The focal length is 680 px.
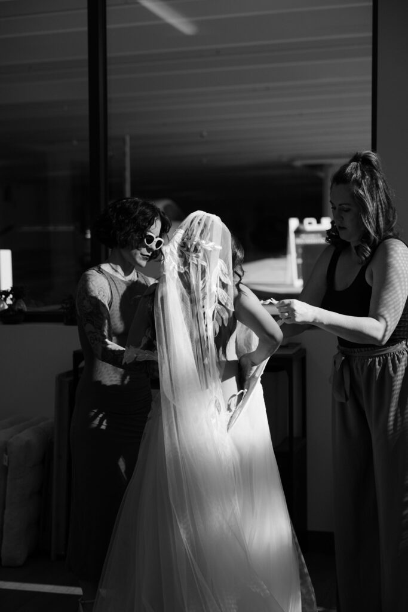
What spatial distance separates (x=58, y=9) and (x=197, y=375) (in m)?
3.02

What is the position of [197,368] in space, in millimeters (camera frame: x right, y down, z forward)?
(-20, 186, 2033)

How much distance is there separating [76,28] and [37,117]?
68cm

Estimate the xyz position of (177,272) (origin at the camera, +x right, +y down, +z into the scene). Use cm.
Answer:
(-8, -10, 202)

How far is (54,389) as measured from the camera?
11.8ft

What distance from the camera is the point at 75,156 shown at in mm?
4402

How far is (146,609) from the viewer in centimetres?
198

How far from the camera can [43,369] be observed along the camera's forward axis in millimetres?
3646

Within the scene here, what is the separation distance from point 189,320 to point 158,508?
0.56 m

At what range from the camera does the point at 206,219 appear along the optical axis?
6.67 feet

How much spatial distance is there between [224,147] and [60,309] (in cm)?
151

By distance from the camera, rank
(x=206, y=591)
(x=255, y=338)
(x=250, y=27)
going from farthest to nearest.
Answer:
(x=250, y=27)
(x=255, y=338)
(x=206, y=591)

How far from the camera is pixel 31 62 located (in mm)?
4395

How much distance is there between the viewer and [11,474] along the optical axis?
3.16 meters

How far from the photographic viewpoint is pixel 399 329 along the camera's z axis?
2.12m

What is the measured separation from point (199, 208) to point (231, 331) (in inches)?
98.8

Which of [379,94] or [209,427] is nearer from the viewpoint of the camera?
[209,427]

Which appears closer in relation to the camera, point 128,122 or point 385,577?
point 385,577

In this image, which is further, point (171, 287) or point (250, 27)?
point (250, 27)

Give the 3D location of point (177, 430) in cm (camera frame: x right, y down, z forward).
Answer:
(-8, 37, 203)

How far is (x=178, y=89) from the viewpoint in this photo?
169 inches

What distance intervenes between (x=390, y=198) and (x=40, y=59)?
3054 millimetres

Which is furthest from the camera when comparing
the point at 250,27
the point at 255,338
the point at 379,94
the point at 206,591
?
the point at 250,27
